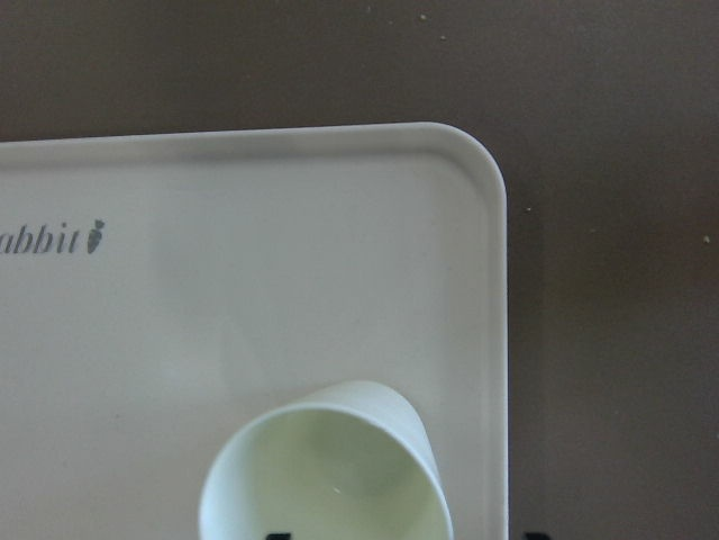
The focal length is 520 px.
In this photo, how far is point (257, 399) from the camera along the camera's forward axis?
24.3 cm

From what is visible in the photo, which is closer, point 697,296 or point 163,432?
point 697,296

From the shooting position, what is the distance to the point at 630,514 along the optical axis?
8.60 inches

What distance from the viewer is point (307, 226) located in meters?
0.24

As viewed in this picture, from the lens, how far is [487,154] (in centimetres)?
21.9

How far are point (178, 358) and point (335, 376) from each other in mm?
77

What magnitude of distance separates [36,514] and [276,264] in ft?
0.58

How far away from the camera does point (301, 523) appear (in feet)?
0.76

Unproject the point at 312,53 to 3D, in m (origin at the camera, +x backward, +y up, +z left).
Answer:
(-0.241, 0.099, 0.022)

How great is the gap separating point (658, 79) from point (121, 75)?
246 mm

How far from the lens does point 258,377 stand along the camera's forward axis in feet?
0.80

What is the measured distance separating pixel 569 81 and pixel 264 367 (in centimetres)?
18.5

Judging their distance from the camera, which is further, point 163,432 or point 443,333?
point 163,432

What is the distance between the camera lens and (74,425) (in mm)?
257

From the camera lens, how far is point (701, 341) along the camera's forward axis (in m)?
0.21

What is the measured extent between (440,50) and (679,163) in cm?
11.2

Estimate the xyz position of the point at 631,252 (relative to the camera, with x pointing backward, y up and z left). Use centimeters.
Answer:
(-21.9, 0.7, -11.4)

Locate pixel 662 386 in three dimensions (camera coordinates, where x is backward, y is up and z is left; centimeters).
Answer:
(-21.7, -4.9, -12.6)

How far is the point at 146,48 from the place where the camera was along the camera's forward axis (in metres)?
0.25

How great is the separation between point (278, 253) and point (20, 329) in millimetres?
140

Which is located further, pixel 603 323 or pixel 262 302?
pixel 262 302
